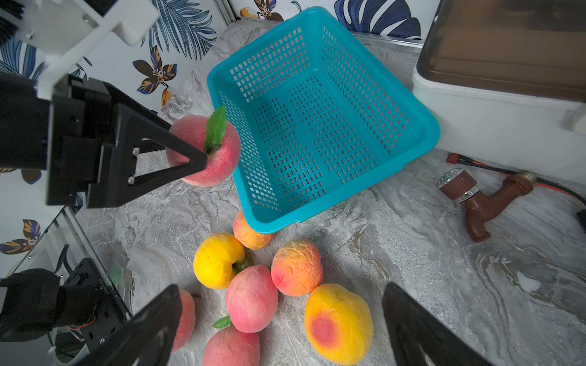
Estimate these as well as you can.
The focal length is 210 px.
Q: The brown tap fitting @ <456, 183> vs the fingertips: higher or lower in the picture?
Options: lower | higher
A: higher
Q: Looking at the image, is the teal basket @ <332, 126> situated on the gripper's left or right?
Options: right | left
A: right
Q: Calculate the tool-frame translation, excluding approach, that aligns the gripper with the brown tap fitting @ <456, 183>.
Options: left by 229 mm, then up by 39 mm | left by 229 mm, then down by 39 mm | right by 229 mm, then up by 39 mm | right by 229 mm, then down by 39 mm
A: right by 229 mm, then down by 39 mm
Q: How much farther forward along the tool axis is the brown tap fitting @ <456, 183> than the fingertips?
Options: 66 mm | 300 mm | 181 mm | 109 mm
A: 181 mm
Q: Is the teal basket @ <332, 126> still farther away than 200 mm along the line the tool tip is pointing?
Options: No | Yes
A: Yes
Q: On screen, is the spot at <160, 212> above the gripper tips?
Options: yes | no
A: yes
